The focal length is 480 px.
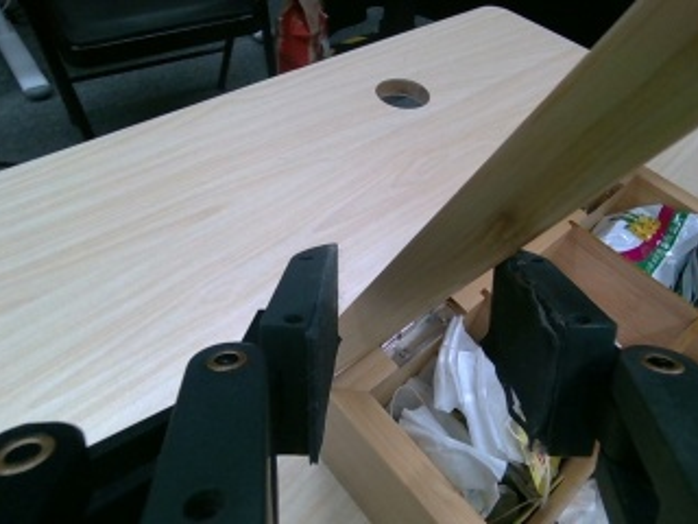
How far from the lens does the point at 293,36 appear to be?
1.45 metres

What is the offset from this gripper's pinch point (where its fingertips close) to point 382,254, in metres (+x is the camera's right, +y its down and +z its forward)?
(0.006, -0.012, 0.193)

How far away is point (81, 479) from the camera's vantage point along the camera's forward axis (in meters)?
0.06

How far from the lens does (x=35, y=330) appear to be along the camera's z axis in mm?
257

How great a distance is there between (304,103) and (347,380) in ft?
0.98

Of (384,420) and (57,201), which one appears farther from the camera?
(57,201)

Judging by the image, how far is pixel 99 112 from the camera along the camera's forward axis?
4.530 ft

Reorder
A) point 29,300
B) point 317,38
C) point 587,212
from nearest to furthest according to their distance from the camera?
point 587,212, point 29,300, point 317,38

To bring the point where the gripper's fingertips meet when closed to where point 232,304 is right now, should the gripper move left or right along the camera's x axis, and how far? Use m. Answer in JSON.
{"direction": "left", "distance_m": 0.082}

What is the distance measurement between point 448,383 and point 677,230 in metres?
0.17

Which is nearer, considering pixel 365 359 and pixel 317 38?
pixel 365 359

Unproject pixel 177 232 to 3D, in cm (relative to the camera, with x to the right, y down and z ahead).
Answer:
(-10.7, -1.9, 30.6)

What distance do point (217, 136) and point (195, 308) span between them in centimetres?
15.8

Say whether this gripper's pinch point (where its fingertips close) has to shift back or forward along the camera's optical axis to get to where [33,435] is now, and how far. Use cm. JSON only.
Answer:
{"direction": "back", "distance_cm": 5.3}

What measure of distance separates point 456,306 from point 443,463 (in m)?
0.06

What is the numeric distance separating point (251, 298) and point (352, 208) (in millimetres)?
98

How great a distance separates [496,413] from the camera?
0.17m

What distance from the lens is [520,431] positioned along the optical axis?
16.8cm

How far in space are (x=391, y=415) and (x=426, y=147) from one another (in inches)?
10.16

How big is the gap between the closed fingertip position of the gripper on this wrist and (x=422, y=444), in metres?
0.07

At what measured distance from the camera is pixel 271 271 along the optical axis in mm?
291

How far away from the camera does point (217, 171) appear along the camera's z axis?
34.5 centimetres

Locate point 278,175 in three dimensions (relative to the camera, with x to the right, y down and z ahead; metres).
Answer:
(-0.050, -0.062, 0.346)

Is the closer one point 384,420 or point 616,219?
point 384,420

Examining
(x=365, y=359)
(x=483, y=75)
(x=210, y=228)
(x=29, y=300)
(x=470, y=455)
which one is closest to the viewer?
(x=470, y=455)

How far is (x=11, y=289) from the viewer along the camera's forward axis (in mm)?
272

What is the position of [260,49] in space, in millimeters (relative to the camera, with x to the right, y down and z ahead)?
(-305, -742, 1668)
